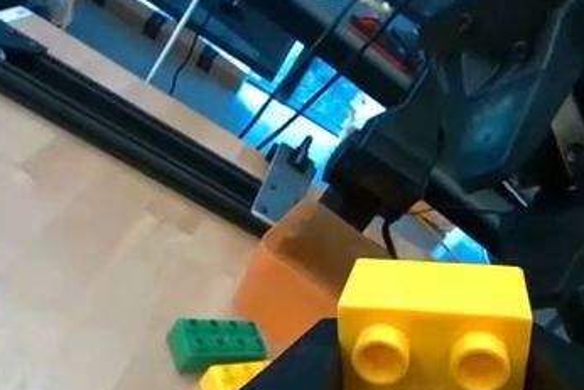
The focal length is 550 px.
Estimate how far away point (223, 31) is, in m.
2.918
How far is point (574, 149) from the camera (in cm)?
17.8
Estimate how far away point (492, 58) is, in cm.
16.1
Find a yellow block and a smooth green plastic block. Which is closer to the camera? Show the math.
Yellow block: pixel (432, 316), depth ≈ 9.0 cm
Smooth green plastic block: pixel (208, 341), depth ≈ 37.7 cm
Comparison: 9.0 < 37.7
Answer: yellow block
